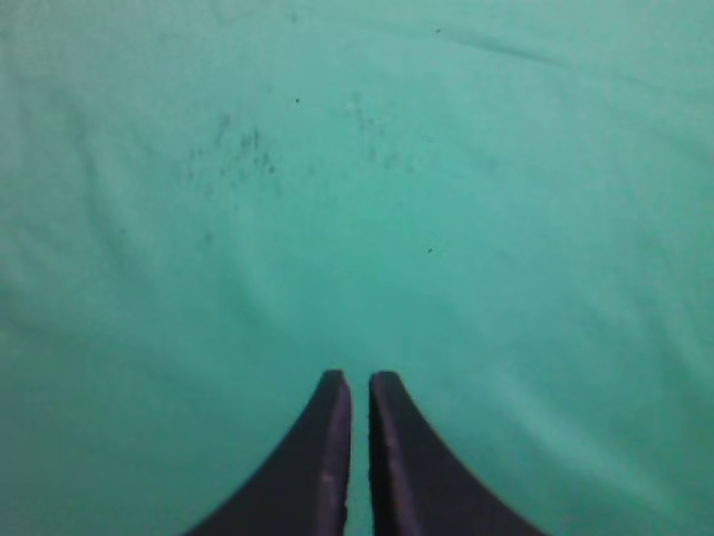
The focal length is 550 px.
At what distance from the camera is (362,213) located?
0.985ft

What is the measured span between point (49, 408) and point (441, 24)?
0.30 m

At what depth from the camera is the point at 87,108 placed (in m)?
0.32

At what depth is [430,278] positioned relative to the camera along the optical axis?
11.43 inches

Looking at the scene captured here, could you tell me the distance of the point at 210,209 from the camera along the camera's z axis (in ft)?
0.99

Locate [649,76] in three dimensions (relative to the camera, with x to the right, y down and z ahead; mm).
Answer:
(166, -98, 315)

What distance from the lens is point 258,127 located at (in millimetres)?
313

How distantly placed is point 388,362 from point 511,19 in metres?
0.21

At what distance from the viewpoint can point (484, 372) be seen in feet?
0.91

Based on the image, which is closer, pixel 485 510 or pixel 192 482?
pixel 485 510

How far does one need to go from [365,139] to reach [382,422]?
23.6 centimetres

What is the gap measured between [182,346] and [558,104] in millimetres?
245

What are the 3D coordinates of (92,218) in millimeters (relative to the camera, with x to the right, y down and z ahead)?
(-146, -16, 301)

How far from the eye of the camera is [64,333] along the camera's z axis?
11.26 inches

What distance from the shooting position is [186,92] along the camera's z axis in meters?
0.32

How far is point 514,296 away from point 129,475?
212mm

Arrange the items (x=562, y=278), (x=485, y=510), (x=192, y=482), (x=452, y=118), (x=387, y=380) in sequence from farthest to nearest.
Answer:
(x=452, y=118) → (x=562, y=278) → (x=192, y=482) → (x=387, y=380) → (x=485, y=510)

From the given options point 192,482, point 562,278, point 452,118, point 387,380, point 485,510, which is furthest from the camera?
point 452,118

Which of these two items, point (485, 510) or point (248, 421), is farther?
point (248, 421)

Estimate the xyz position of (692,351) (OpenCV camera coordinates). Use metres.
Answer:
(0.168, 0.052, 0.279)

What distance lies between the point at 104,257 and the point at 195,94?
0.11 metres

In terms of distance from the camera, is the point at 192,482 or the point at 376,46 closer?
the point at 192,482

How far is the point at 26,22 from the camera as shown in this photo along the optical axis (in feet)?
1.09
